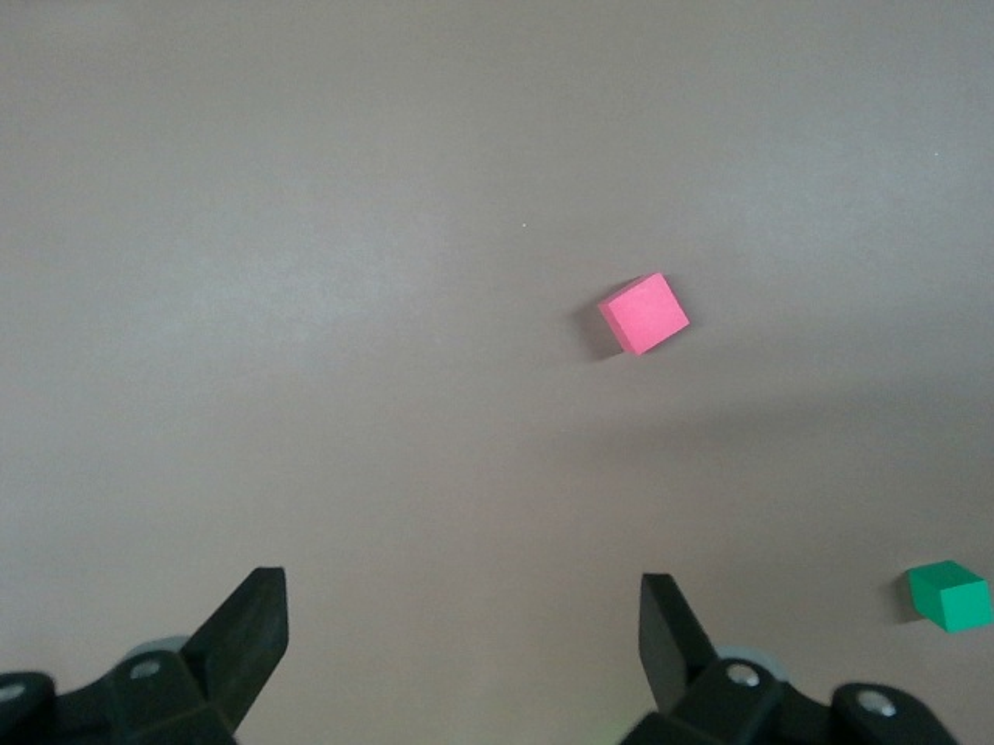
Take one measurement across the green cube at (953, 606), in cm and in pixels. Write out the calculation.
Real span ≈ 7.0 cm
Edge pixels: (944, 563), (958, 631)
Span in pixels = √((958 − 944)² + (631 − 563)²) = 69 px
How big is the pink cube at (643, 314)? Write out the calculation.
Real span ≈ 6.8 cm
Edge pixels: (613, 332), (674, 296)
Span in pixels = √((674 − 613)² + (332 − 296)²) = 71 px
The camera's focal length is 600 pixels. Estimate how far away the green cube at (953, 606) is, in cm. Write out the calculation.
Depth = focal length × real span / span in pixels = 600 × 7.0 / 69 = 60.9 cm
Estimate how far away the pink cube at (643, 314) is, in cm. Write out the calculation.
Depth = focal length × real span / span in pixels = 600 × 6.8 / 71 = 57.5 cm
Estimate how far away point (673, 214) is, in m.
0.627
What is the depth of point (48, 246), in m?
0.629
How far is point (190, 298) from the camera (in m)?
0.636
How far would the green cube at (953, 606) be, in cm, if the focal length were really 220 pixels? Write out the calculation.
Depth = focal length × real span / span in pixels = 220 × 7.0 / 69 = 22.3 cm
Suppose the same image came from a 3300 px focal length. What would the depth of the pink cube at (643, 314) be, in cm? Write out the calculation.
Depth = focal length × real span / span in pixels = 3300 × 6.8 / 71 = 316.1 cm
